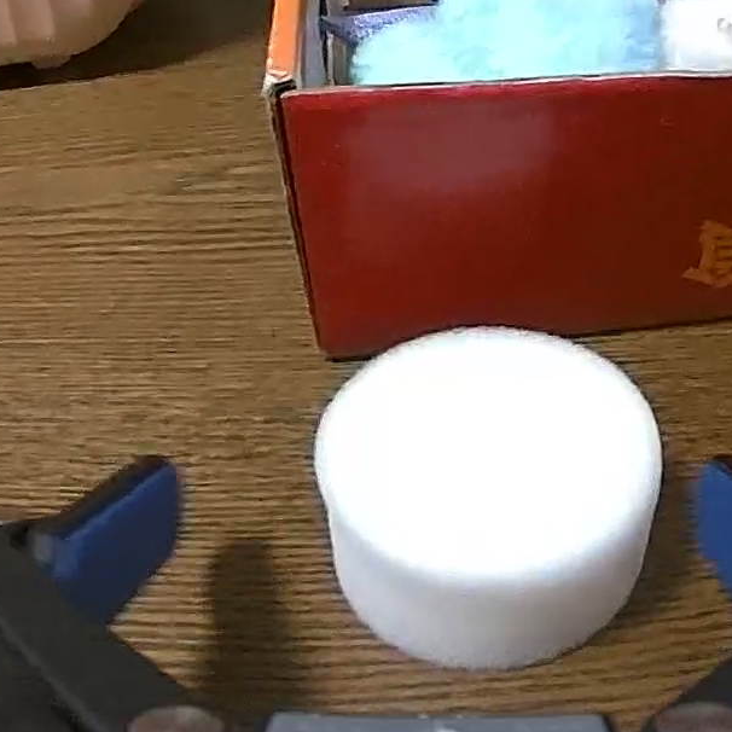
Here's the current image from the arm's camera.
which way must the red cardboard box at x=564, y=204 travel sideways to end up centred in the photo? left
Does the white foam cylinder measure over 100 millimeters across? No.
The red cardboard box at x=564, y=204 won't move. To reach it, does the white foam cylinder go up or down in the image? up
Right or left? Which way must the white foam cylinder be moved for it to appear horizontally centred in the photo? left
